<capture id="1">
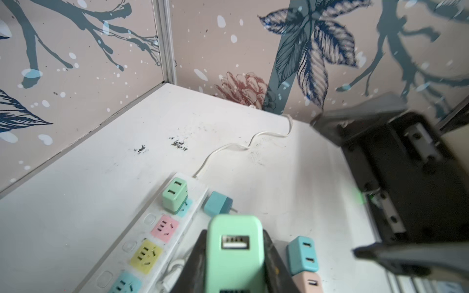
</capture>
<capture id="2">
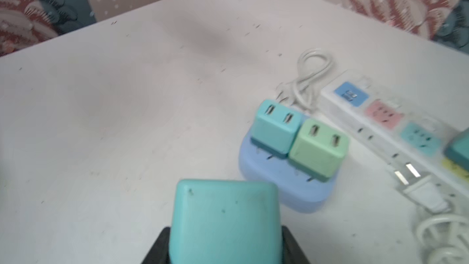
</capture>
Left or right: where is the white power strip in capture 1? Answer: left
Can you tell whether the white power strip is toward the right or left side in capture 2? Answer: right
